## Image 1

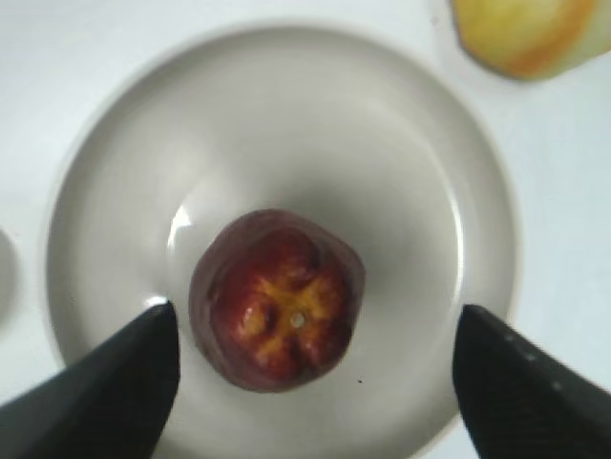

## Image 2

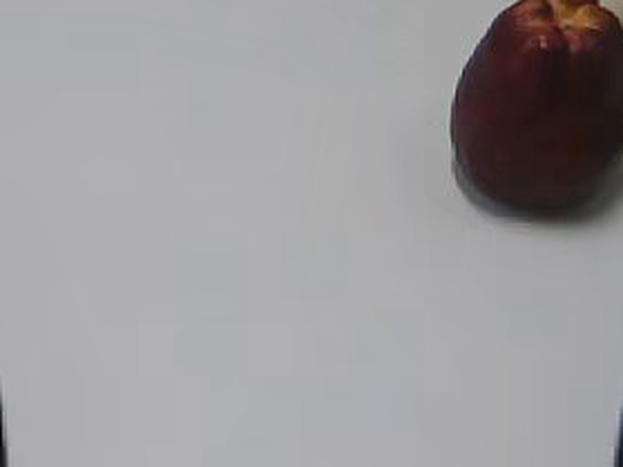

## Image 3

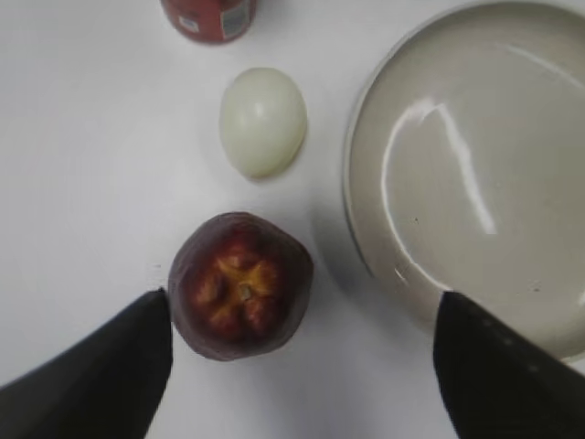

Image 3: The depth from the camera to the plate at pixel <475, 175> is 24.6 cm.
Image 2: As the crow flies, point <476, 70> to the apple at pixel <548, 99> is 3.2 cm.
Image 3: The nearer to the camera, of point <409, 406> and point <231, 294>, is point <231, 294>.
